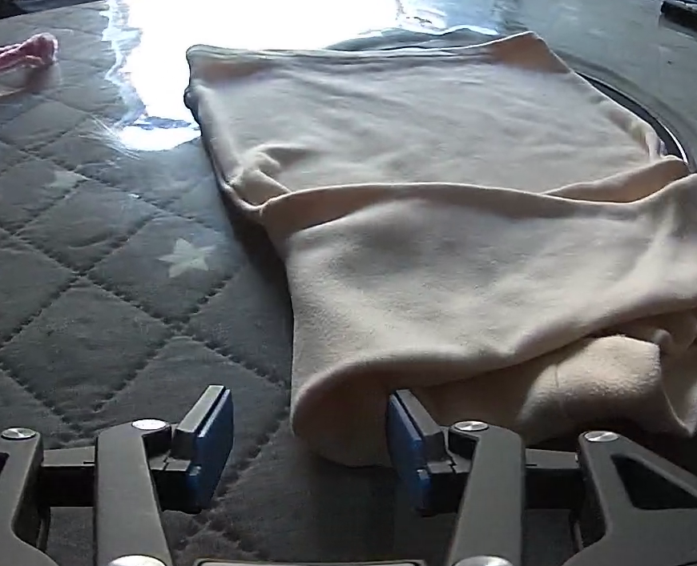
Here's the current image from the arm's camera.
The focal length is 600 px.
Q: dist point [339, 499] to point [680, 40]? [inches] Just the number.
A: 25.4
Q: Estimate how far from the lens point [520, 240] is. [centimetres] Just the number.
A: 24.2
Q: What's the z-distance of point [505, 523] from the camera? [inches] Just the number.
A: 2.9
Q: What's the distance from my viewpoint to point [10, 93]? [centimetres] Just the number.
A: 36.9
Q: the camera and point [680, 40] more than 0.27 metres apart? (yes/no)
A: yes
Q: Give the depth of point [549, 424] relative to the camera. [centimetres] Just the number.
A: 17.7
